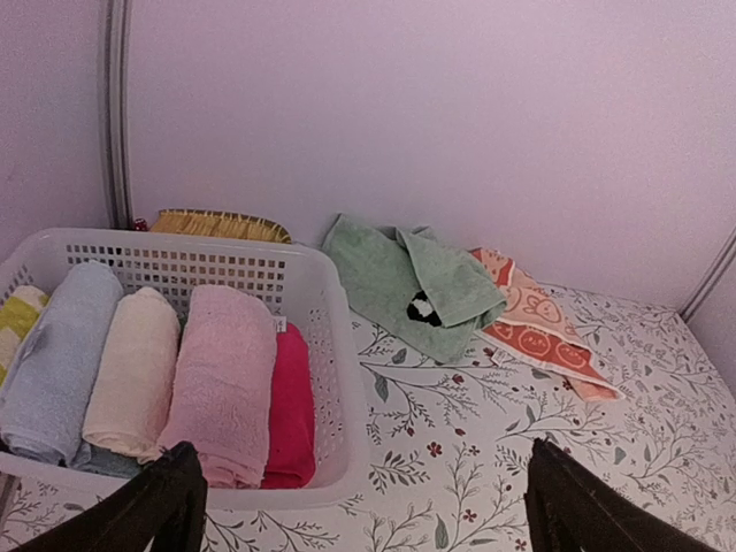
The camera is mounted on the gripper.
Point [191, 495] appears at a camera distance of 9 centimetres.
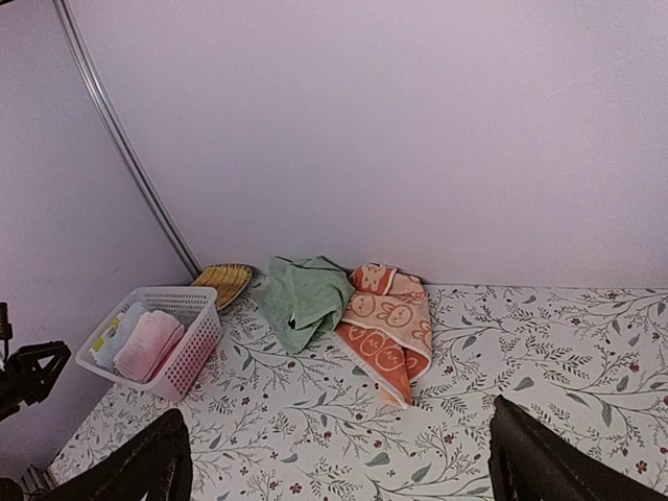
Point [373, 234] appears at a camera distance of 65 centimetres.
